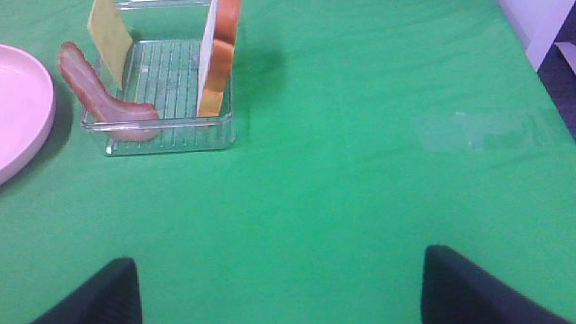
camera to the bread @ (220, 42) distance pls
Use millimeters. Roughly is fine. Digits only.
=> 407
sideways and vertical correction to aim the gripper at the bread @ (220, 42) in millimeters? Roughly is fine.
=> 38 to the left, 20 up
